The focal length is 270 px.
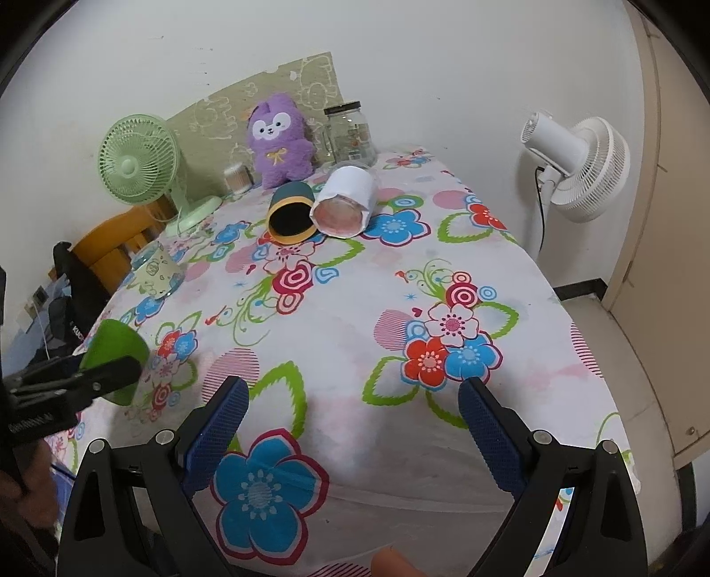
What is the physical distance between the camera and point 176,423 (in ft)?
0.583

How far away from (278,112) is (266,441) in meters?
0.601

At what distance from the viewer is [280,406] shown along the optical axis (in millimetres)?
174

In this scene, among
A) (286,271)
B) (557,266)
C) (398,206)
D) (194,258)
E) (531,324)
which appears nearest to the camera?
(531,324)

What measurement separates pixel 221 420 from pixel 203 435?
0.015m

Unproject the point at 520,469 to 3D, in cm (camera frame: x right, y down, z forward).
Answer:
(4.8, 4.8, 5.7)

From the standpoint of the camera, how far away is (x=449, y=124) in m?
0.533

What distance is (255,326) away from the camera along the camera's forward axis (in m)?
0.240

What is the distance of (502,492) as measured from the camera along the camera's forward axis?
10.2 centimetres

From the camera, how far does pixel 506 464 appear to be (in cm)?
6.4

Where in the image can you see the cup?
(116, 344)

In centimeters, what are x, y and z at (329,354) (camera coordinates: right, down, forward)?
(-1.7, 3.7, 19.7)

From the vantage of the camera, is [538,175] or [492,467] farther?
[538,175]

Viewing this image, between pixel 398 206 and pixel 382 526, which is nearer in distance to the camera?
pixel 382 526

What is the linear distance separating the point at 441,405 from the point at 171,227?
2.220ft

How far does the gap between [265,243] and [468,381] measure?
0.318 m

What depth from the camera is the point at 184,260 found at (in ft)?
1.317

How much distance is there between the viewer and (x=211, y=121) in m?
0.502
